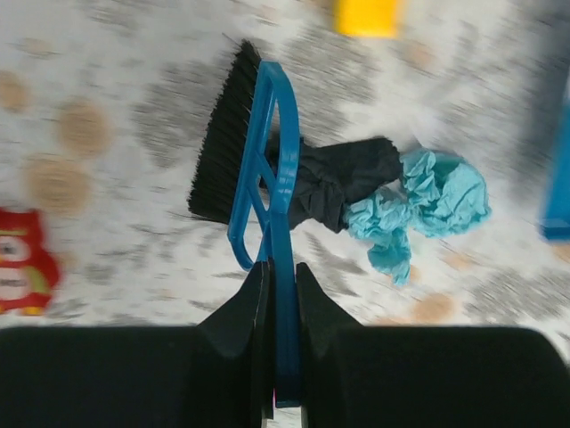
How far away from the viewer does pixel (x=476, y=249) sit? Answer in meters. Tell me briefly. Close to 0.244 m.
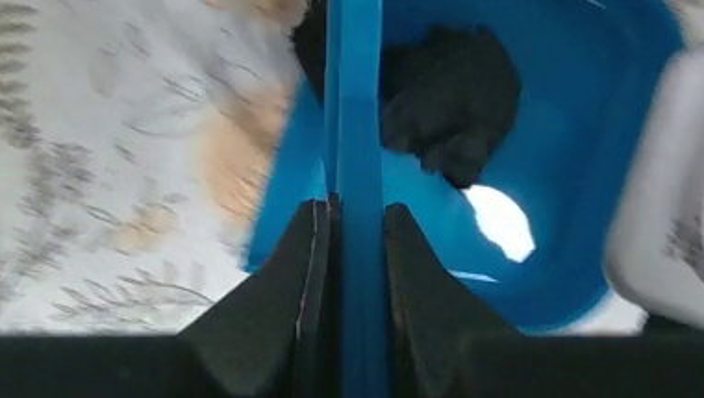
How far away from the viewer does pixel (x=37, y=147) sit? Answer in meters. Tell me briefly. Close to 0.226 m.
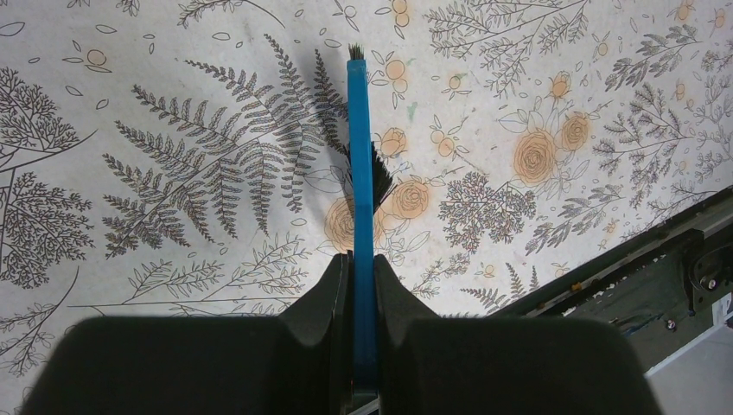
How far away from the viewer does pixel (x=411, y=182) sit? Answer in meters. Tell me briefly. Close to 0.247 m.
